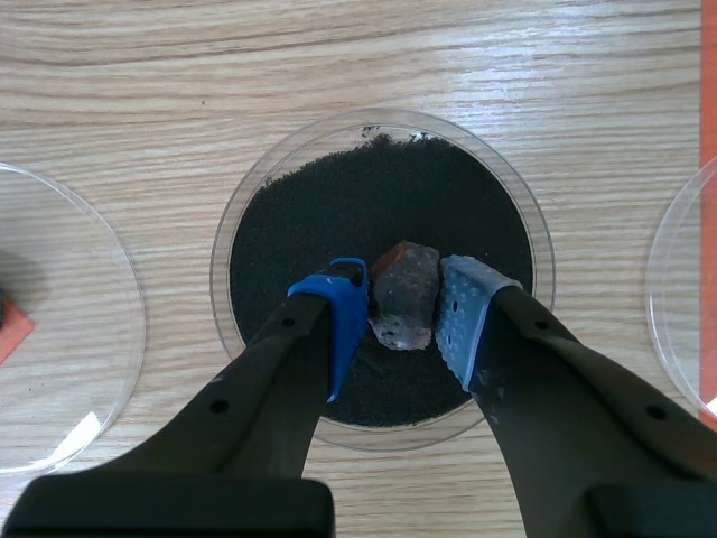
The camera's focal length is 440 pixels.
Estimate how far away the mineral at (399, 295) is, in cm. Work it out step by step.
Physical size ~ 2.1 cm
Endpoints: (371, 295), (438, 295)
Apparent size = 438 - 371 = 67 px
Depth = focal length * physical size / apparent size = 440 * 2.1 / 67 = 13.8 cm
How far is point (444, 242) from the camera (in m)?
0.126
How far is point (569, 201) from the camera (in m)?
0.127
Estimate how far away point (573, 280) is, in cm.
12.9
